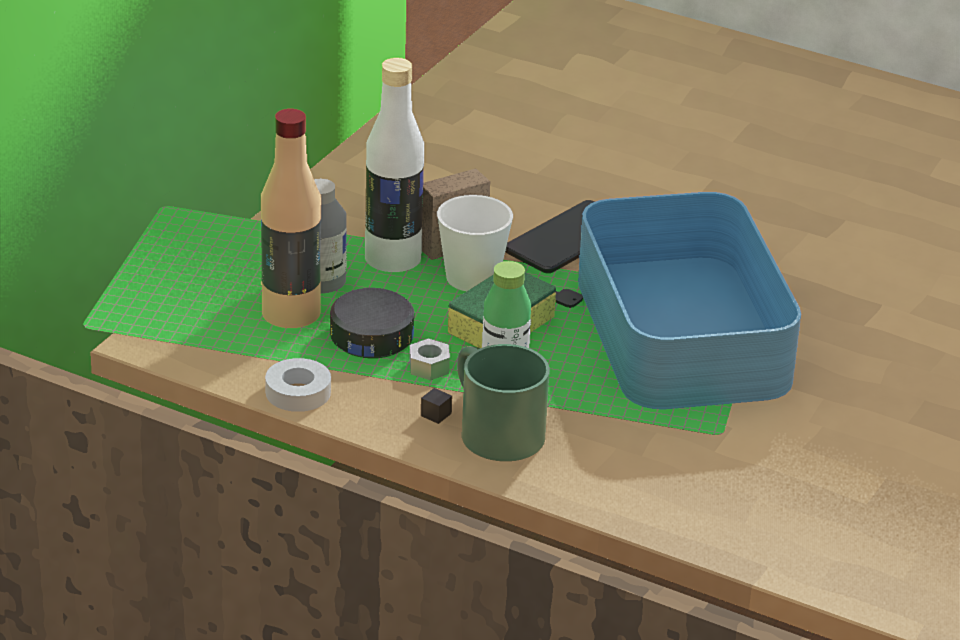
Determine whether the bottle at (394,176) is positioned at a distance of less than 2m from the camera.
1. No
2. Yes
-> 1.
Determine whether the point at (150,78) is positioned at a distance of less than 6m from the camera.
1. No
2. Yes
-> 2.
Determine whether the cup at (473,238) is positioned at a distance of less than 1m from the camera.
1. Yes
2. No
-> 2.
Determine whether the bin at (687,292) is positioned at a distance of less than 2m from the camera.
1. Yes
2. No
-> 2.
Determine whether the cube at (436,405) is positioned at a distance of less than 1m from the camera.
1. No
2. Yes
-> 1.
Determine whether the point at (89,527) is positioned at a distance of less than 1.1m from the camera.
1. Yes
2. No
-> 2.
